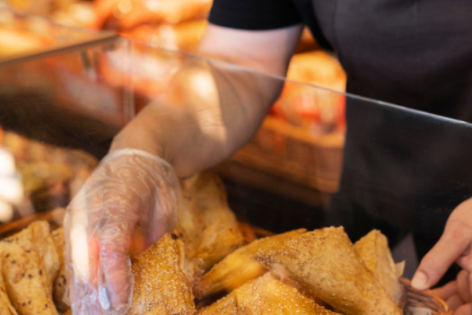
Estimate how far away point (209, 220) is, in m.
0.98
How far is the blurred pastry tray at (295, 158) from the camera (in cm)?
102.1
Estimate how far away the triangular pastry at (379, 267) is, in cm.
87.2
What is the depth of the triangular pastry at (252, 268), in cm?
87.2
